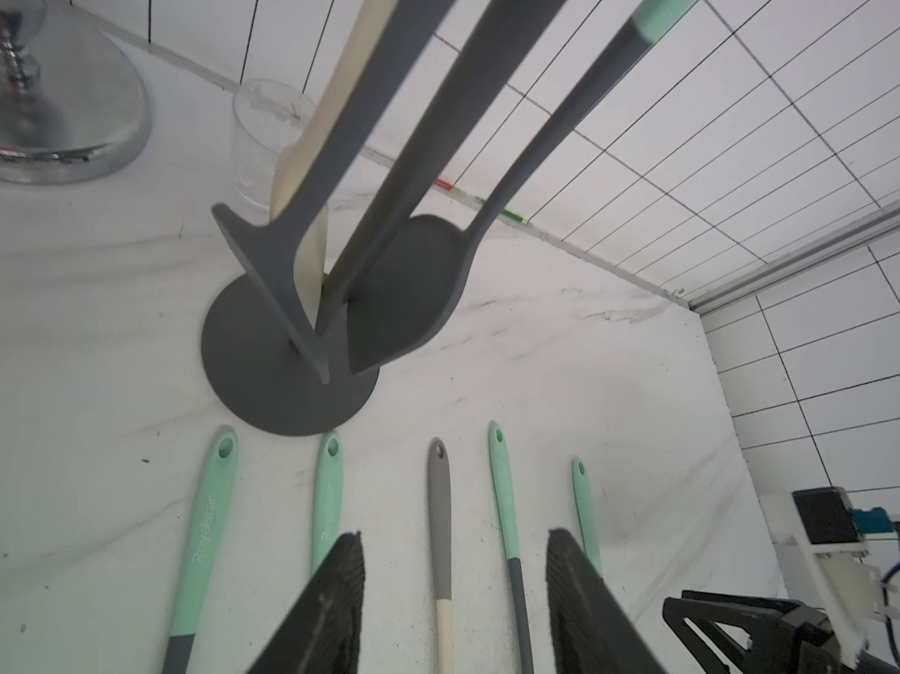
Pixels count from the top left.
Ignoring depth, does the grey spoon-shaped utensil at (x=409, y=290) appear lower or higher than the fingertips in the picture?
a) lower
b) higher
b)
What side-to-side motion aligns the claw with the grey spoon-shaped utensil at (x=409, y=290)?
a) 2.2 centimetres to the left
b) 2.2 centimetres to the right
a)
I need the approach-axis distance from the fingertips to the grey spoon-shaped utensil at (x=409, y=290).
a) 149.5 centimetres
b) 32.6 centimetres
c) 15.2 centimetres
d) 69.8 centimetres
c)
